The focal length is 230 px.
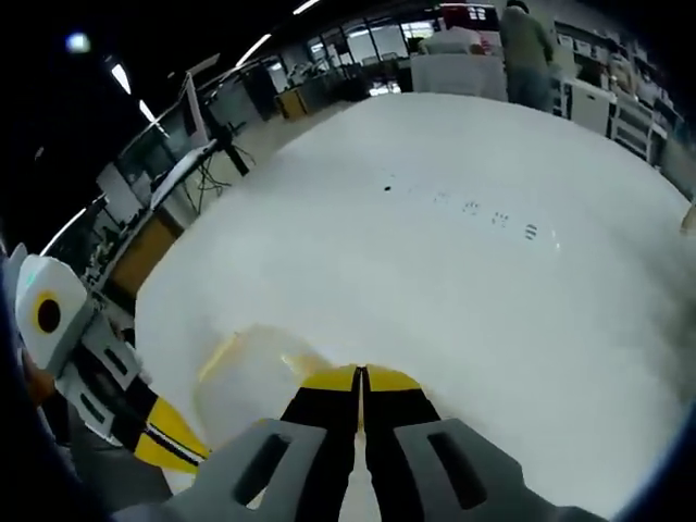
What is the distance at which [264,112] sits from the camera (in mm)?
4381

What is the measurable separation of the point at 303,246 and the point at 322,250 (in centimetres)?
3.4

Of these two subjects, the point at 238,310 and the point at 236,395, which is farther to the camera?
the point at 238,310

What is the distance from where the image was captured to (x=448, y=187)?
296 millimetres

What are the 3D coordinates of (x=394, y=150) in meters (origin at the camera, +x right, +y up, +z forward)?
(0.071, 0.222, 0.406)

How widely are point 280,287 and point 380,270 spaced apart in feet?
0.41

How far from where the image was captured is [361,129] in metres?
0.53

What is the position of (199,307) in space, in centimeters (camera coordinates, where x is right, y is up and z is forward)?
(-25.6, -6.9, 30.6)

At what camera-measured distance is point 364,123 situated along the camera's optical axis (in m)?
0.56

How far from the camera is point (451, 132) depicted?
40.4 centimetres

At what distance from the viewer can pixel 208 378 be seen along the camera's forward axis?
0.22 meters

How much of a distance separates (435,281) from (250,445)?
207 millimetres

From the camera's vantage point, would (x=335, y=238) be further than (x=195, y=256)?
No

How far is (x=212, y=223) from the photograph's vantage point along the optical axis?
47.5 cm

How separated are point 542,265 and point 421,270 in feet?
0.45

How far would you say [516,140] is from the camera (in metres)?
0.33

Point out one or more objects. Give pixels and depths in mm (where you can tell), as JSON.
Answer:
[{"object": "person", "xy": [527, 56]}, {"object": "container", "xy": [256, 364], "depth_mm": 218}]

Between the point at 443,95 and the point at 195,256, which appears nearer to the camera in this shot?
the point at 195,256
